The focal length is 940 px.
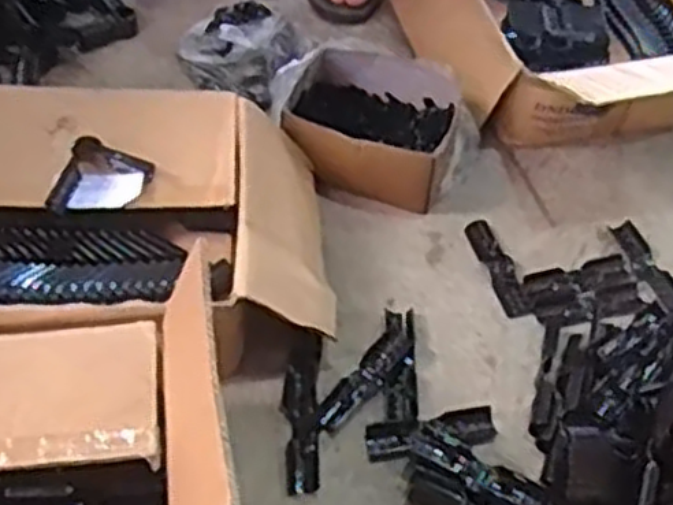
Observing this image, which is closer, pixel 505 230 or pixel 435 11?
pixel 505 230

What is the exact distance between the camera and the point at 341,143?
106.9 cm

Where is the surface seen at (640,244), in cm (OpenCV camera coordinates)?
(36.2, -1.0, 110.2)

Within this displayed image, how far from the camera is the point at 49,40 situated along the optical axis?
3.873 ft

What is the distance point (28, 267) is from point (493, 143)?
0.583 meters

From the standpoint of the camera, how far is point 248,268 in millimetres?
881

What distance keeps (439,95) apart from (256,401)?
45.3 cm

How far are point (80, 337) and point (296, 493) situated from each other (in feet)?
0.810

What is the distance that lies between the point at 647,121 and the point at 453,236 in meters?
0.323

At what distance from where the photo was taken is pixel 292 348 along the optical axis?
0.979 metres

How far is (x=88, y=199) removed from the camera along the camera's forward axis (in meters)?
0.977

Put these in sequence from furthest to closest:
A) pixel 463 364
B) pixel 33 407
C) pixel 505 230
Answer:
pixel 505 230
pixel 463 364
pixel 33 407

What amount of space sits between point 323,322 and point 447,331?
0.159m

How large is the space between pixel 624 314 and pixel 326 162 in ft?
1.229

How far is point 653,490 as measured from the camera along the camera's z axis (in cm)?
84.9

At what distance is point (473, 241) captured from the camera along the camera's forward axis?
1093 mm

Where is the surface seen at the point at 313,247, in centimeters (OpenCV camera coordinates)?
(-2.3, -0.6, 100.9)

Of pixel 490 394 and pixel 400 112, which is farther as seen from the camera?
pixel 400 112

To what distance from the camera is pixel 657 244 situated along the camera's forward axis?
1106 mm

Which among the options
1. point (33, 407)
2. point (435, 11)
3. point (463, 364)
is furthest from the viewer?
point (435, 11)

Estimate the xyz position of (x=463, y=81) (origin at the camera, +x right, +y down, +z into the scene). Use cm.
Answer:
(15.8, -21.3, 115.5)

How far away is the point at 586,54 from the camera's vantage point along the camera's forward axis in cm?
115.1

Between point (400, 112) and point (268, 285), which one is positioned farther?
point (400, 112)
